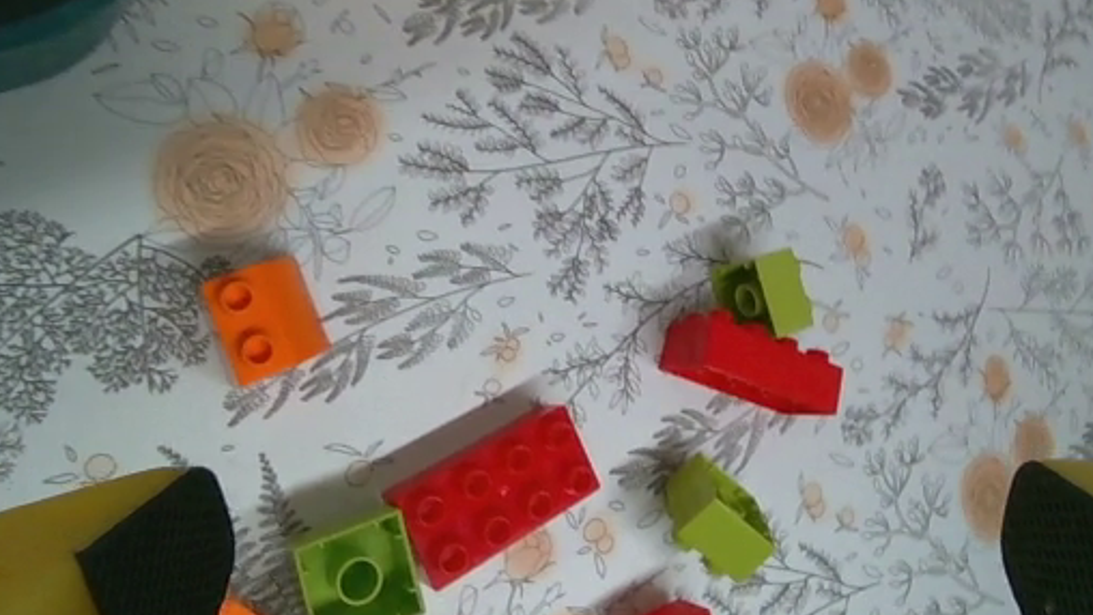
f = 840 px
Query: If a horizontal line sweeps up the photo from its bottom edge, which would it touch first, the green brick @ 358,575 or the small orange brick @ 263,317?
Result: The green brick.
Query: If the wrist camera were aimed at the small orange brick @ 263,317, which way should it pan to aim at the red brick @ 495,489, right or left?
Result: Right.
Query: To separate the small orange brick @ 263,317 from the red brick @ 495,489 by inserting the gripper between them, on which side of the red brick @ 495,489 does it enter in the image, left or right?
Result: Left.
